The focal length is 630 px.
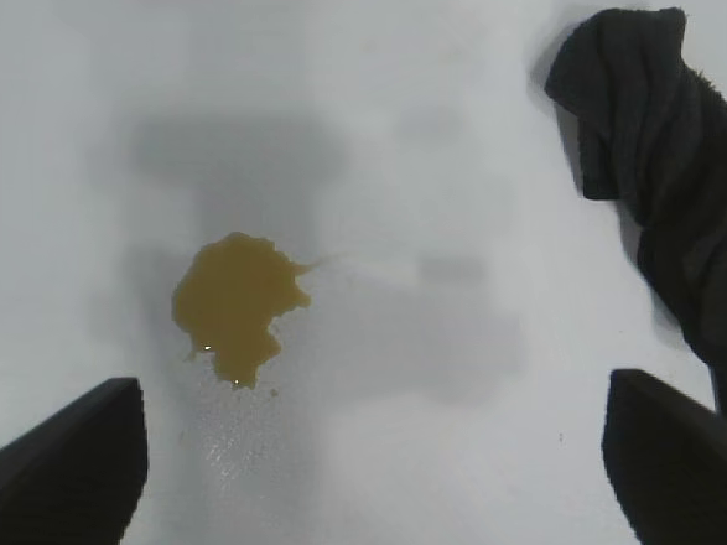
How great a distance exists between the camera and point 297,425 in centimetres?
26.7

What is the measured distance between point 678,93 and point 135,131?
0.227 meters

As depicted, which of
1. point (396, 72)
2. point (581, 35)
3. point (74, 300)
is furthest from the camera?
point (74, 300)

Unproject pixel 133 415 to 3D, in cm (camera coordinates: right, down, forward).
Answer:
(-4.2, 2.6, 11.6)

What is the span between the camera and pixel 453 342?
24.8 centimetres

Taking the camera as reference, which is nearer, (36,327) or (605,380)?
(605,380)

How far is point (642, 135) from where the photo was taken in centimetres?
20.6

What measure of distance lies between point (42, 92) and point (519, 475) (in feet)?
0.923

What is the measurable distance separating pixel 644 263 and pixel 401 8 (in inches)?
5.45

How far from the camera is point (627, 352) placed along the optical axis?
0.751 ft

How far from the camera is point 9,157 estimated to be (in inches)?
12.54

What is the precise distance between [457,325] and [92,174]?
0.614 feet

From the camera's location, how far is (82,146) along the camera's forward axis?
306 mm

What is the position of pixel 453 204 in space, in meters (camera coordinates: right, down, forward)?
(0.036, -0.027, 0.250)

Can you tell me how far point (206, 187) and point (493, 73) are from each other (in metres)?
0.133

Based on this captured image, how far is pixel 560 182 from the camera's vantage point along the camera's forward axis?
23.8 cm

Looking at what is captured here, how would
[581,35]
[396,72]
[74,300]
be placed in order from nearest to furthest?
[581,35] < [396,72] < [74,300]

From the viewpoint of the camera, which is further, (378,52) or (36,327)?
(36,327)

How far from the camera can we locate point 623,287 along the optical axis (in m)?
0.230

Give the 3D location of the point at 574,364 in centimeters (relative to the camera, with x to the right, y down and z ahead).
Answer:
(7.7, 3.4, 23.4)

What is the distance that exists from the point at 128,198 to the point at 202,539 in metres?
0.156

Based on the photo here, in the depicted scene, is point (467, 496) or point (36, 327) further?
point (36, 327)

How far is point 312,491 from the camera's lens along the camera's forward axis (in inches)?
10.37
